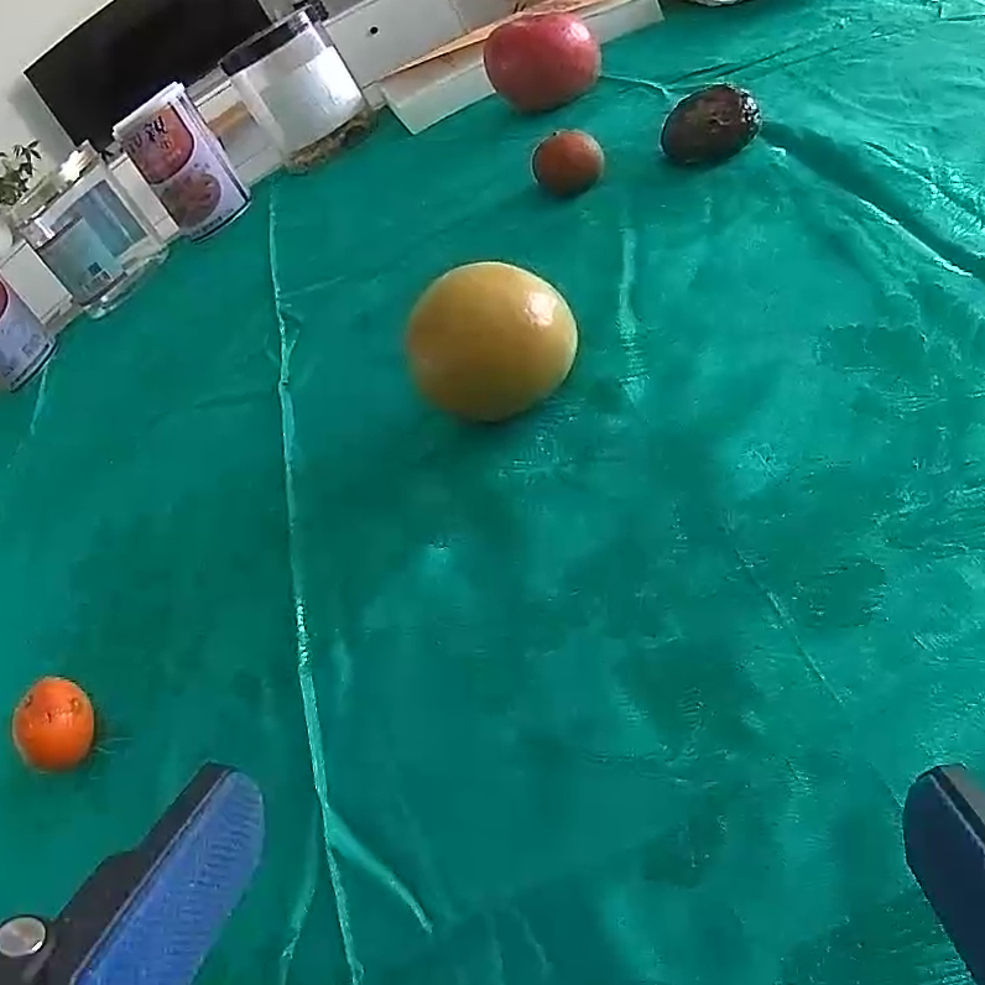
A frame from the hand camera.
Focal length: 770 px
If I flick the avocado sideways toward whichever left-or-right border of the image is farthest, does it go left or right?
left
Seen by the camera, which item is not farther right, the apple or the avocado?
the apple
Sorting items by how far they are from the camera, closest first, does the yellow grapefruit come after the apple?
no
With y growing downward, would a filter keeping objects whose y is smaller than the y of the yellow grapefruit keep the avocado?
yes
